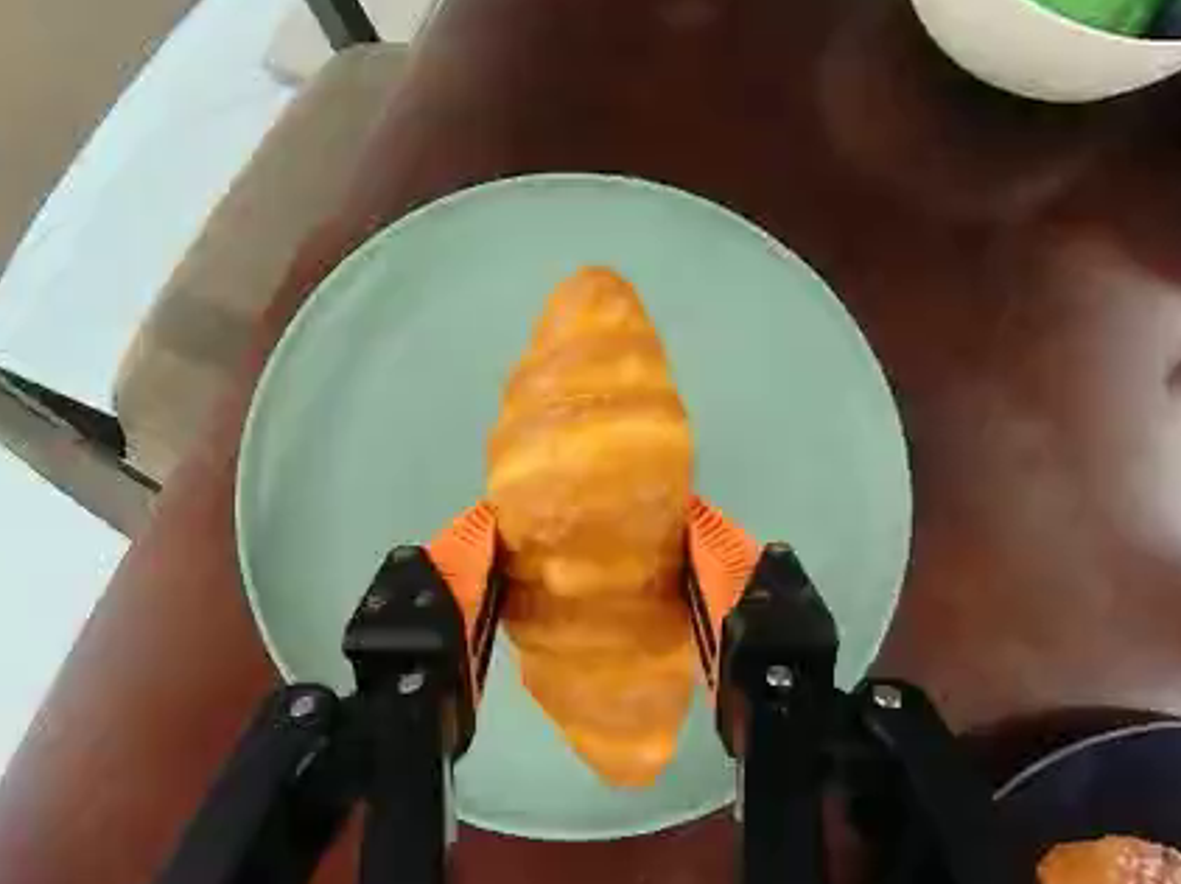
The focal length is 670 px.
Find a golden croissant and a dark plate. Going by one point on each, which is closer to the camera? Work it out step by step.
Golden croissant: pixel (594, 451), depth ≈ 16.9 cm
Dark plate: pixel (1154, 779), depth ≈ 24.4 cm
Depths: 16.9 < 24.4
Closer: golden croissant
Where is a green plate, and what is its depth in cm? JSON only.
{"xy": [382, 381], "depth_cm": 27.8}
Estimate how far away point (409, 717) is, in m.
0.121
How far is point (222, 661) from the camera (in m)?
0.251
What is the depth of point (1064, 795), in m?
0.242
